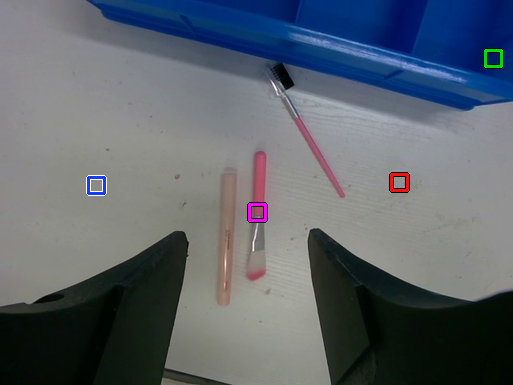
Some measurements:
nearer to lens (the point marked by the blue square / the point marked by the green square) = point marked by the green square
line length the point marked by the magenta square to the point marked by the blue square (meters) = 0.158
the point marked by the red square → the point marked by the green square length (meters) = 0.122
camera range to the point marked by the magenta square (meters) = 0.299
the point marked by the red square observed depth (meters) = 0.291
